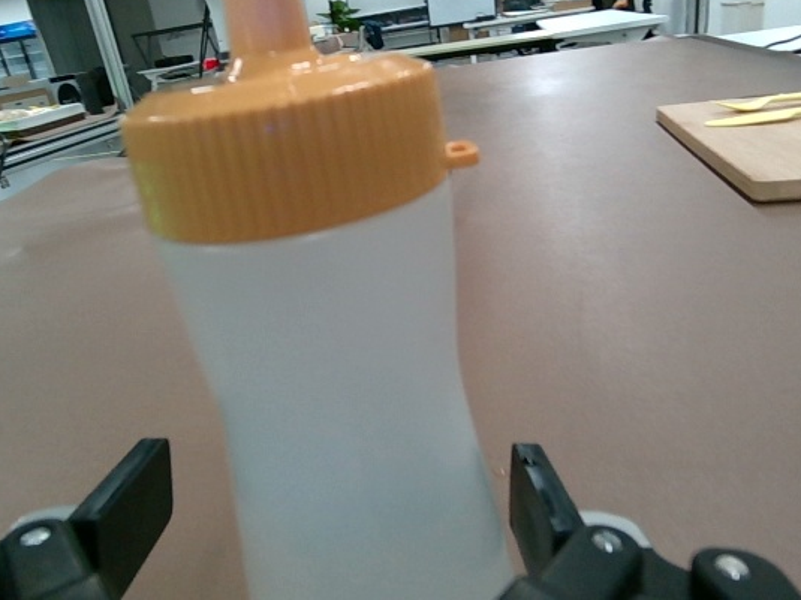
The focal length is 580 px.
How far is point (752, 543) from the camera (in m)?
0.174
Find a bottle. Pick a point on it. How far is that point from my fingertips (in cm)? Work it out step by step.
Where the fingertips would meet: at (345, 454), depth ~ 16.4 cm
Bottle: at (292, 180), depth ~ 7.7 cm
Ahead = object depth - fingertip depth = 7.7 - 16.4 = -8.7 cm
Right of the fingertips ~ -0.1 cm
Down from the fingertips ~ -6.8 cm
Total distance = sqrt(ahead**2 + right**2 + down**2) = sqrt((-8.7)**2 + (-0.1)**2 + (-6.8)**2) = 11.0 cm
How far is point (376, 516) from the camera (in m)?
0.113
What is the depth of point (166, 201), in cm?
8.2
